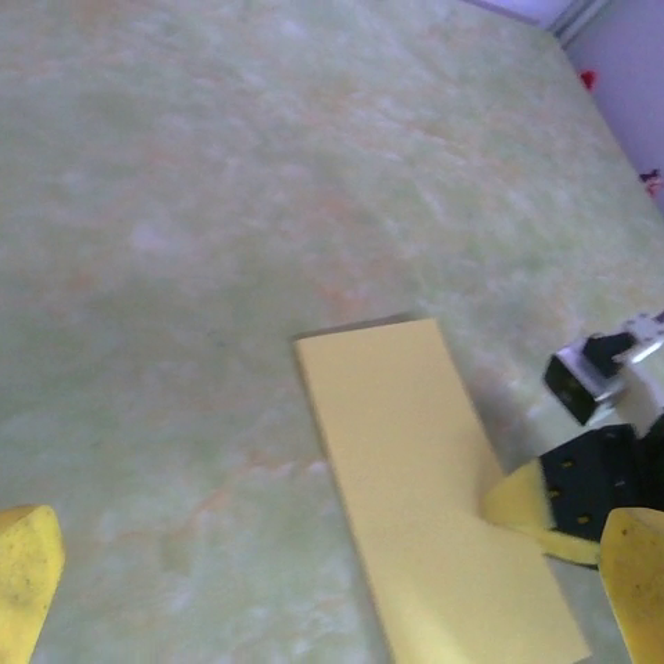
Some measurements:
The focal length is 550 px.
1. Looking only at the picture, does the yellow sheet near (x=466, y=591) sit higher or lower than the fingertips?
lower
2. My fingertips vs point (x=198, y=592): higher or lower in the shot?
higher
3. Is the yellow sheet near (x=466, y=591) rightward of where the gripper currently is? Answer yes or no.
yes
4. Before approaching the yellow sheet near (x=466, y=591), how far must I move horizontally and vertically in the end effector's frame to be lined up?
7 centimeters right, 19 centimeters down
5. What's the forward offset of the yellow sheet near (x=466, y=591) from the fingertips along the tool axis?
around 12 centimeters
